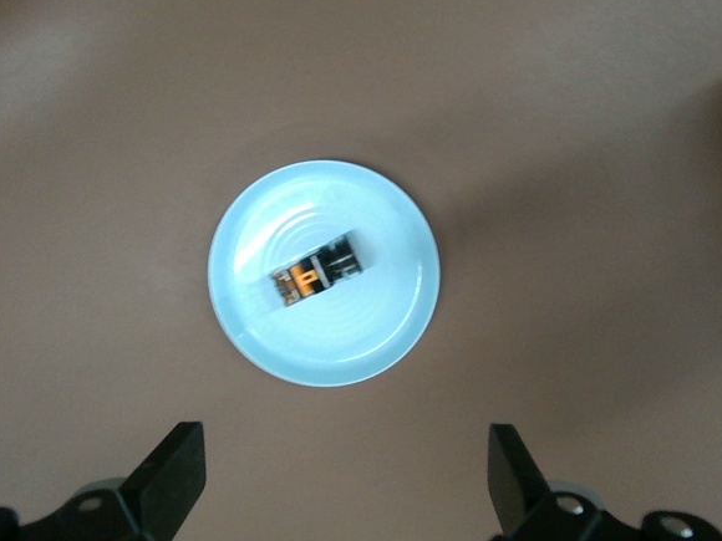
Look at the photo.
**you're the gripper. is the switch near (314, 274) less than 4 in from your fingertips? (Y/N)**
N

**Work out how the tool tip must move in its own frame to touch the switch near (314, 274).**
left: 1.5 in, then up: 1.5 in, then forward: 8.3 in

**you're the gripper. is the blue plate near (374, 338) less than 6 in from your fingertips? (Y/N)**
N

